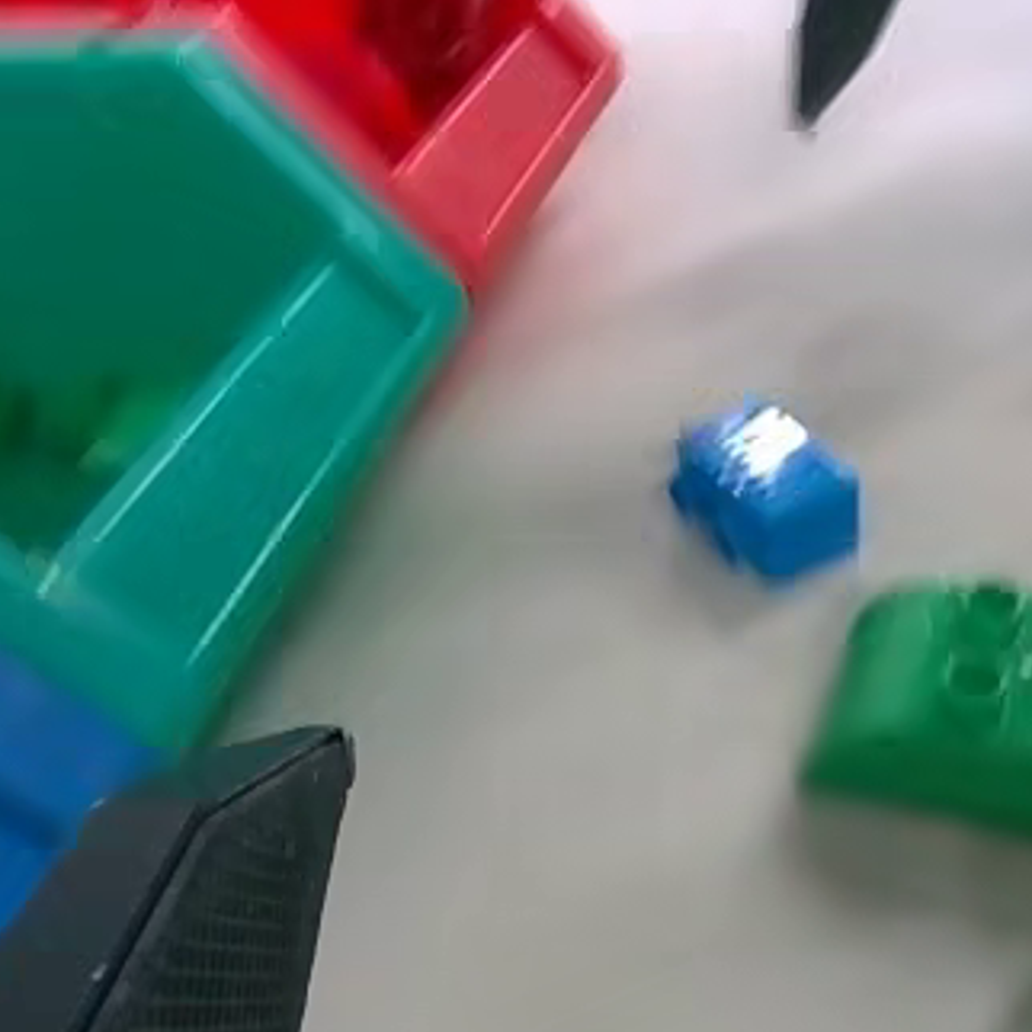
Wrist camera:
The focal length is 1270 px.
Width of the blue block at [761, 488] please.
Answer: Around 0.037 meters
